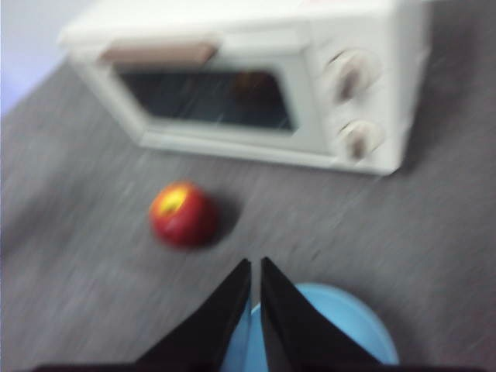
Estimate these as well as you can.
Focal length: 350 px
Expressed in the hand's own frame, the displacement to the cream-white Toshiba oven seen at x=248, y=84 is 0.006 m left, 0.039 m up and 0.255 m forward.
The distance separating the blue bowl seen at x=353, y=318 from the fingertips is 0.186 m.
In this image, the red apple seen at x=181, y=214 sits on the gripper's left.
For the fingertips to be even with the red apple seen at x=181, y=214, the arm must advance 0.223 m.
